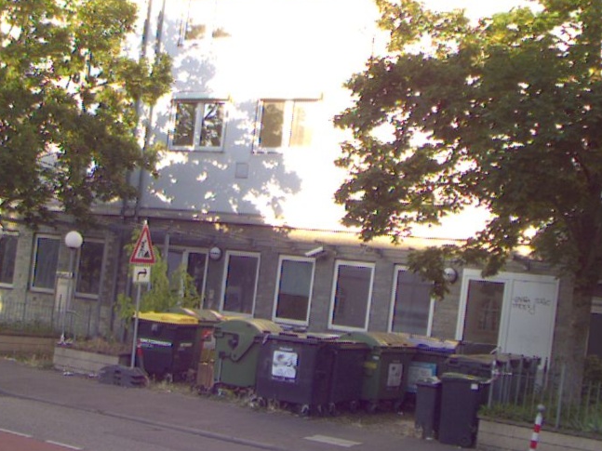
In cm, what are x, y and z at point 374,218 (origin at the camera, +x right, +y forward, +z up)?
(126, 1637, 10)

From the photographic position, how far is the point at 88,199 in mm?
24300

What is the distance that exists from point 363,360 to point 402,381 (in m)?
1.06

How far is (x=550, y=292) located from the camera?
20218 millimetres

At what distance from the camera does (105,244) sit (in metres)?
25.4

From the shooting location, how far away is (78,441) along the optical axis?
10268 millimetres

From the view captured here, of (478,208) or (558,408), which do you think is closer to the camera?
(558,408)

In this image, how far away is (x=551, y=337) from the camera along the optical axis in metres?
20.1

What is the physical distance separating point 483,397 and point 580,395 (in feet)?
4.71

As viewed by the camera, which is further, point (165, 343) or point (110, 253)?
point (110, 253)

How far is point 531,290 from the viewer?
20.4 m

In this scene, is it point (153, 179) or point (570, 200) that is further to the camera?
point (153, 179)

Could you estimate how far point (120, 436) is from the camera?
37.2ft

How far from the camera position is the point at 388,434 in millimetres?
14562

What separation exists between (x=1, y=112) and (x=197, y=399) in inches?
279

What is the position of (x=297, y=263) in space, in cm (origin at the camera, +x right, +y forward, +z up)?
(-13, 2295, -92)

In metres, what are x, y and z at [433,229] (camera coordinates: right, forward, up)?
(2.46, 17.71, -0.09)

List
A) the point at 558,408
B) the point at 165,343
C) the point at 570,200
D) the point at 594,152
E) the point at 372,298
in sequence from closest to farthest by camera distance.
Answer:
the point at 594,152 < the point at 570,200 < the point at 558,408 < the point at 165,343 < the point at 372,298

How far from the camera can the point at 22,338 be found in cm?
2031

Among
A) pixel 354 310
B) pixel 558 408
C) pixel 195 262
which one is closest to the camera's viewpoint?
pixel 558 408

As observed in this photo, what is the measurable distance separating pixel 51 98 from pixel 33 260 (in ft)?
28.0

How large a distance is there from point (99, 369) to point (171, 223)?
7.41 metres

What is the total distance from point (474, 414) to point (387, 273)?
7.99 metres
